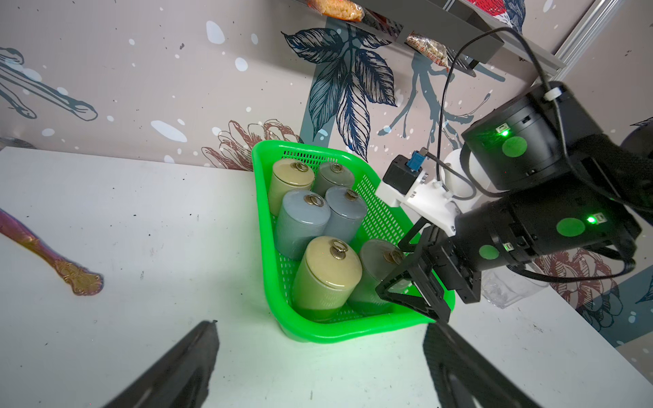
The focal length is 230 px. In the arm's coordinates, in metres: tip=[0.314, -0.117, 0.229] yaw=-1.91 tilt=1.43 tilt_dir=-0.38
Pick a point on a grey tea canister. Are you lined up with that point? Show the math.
Grey tea canister: pixel (374, 265)
Spot straight below the gripper: below the image
Error right in the image ~ 0.115 m
Error up in the image ~ 0.158 m
Image right, in the arm's axes = (cos(yaw), sin(yaw)) = (cos(-1.91), sin(-1.91)) = (-0.333, -0.943)
Image up, in the arm's axes = (-sin(yaw), cos(yaw)) = (0.943, -0.333)
Move = error right * image right + error up * image up = 0.115 * (-0.333, -0.943) + 0.158 * (0.943, -0.333) = (0.111, -0.161) m
New position = tip + move = (0.314, -0.117) + (0.111, -0.161) = (0.425, -0.278) m
Length of the move = sqrt(0.111**2 + (-0.161)**2) = 0.196 m
Lined up (within 0.02 m)? 0.196 >= 0.02, so no
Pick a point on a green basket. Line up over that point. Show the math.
Green basket: pixel (262, 218)
Spot straight below the gripper: below the image
Error right in the image ~ -0.046 m
Error up in the image ~ 0.184 m
Image right, in the arm's axes = (cos(yaw), sin(yaw)) = (cos(-1.91), sin(-1.91)) = (-0.333, -0.943)
Image up, in the arm's axes = (-sin(yaw), cos(yaw)) = (0.943, -0.333)
Move = error right * image right + error up * image up = -0.046 * (-0.333, -0.943) + 0.184 * (0.943, -0.333) = (0.189, -0.018) m
New position = tip + move = (0.314, -0.117) + (0.189, -0.018) = (0.503, -0.135) m
Length of the move = sqrt(0.189**2 + (-0.018)**2) = 0.190 m
Lined up before the move (within 0.02 m)? 0.190 >= 0.02, so no
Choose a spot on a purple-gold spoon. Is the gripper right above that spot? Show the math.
Purple-gold spoon: pixel (52, 261)
Spot straight below the gripper: below the image
Error right in the image ~ -0.275 m
Error up in the image ~ 0.137 m
Image right, in the arm's axes = (cos(yaw), sin(yaw)) = (cos(-1.91), sin(-1.91)) = (-0.333, -0.943)
Image up, in the arm's axes = (-sin(yaw), cos(yaw)) = (0.943, -0.333)
Move = error right * image right + error up * image up = -0.275 * (-0.333, -0.943) + 0.137 * (0.943, -0.333) = (0.221, 0.214) m
New position = tip + move = (0.314, -0.117) + (0.221, 0.214) = (0.535, 0.097) m
Length of the move = sqrt(0.221**2 + 0.214**2) = 0.308 m
Lined up (within 0.02 m)? 0.308 >= 0.02, so no
